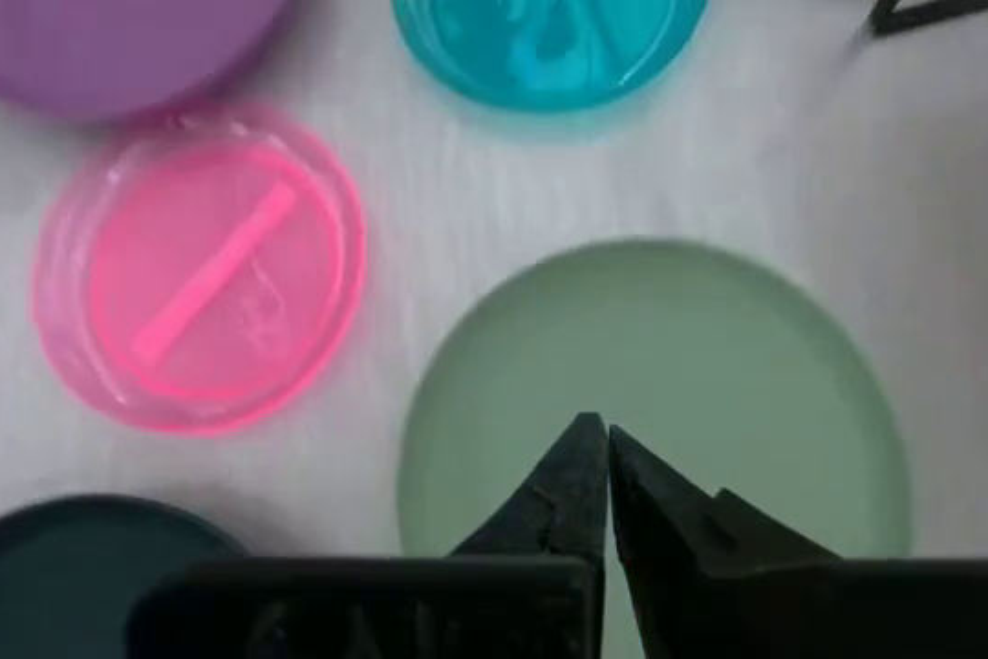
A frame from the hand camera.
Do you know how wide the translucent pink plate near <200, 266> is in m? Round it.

0.16

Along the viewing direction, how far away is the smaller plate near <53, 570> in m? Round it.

0.25

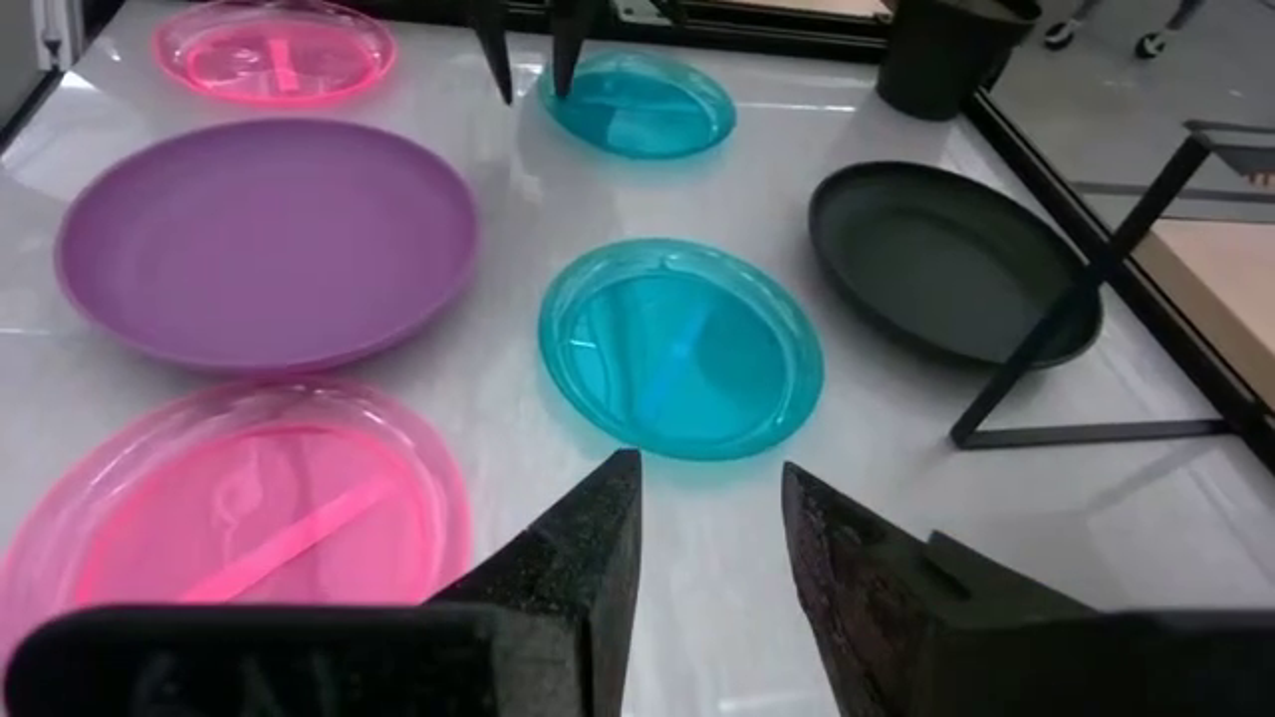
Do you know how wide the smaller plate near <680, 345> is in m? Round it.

0.15

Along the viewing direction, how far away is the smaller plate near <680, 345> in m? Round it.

0.36

